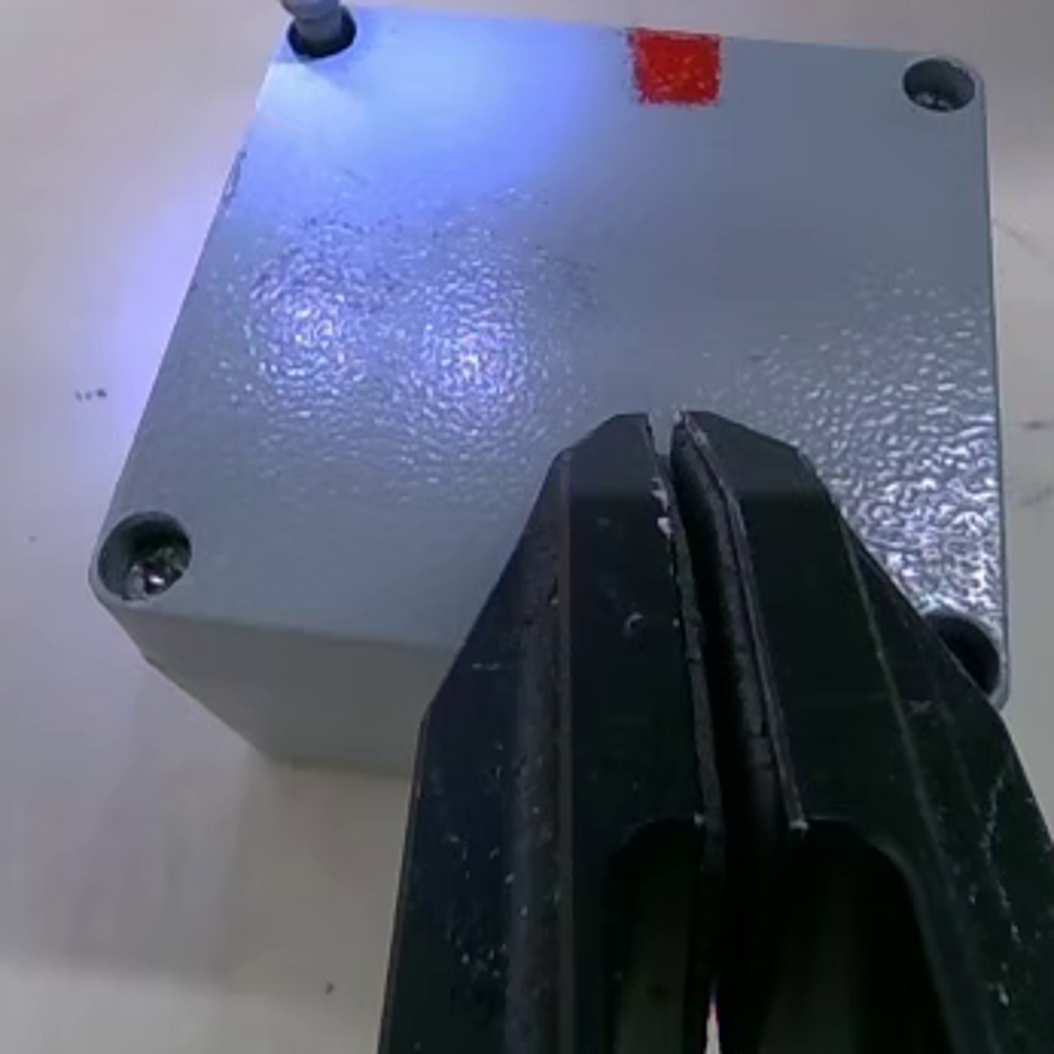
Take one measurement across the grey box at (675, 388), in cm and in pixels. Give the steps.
Actual size ~ 7.4 cm
Edges: (156, 388), (994, 388)
Apparent size = 994 - 156 = 838 px
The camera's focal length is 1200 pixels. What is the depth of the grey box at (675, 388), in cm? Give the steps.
Distance = focal length * actual size / apparent size = 1200 * 7.4 / 838 = 10.6 cm
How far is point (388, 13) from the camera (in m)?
0.13
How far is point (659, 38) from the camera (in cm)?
12.7
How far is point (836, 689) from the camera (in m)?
0.06
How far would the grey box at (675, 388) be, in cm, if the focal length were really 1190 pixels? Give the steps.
Distance = focal length * actual size / apparent size = 1190 * 7.4 / 838 = 10.5 cm
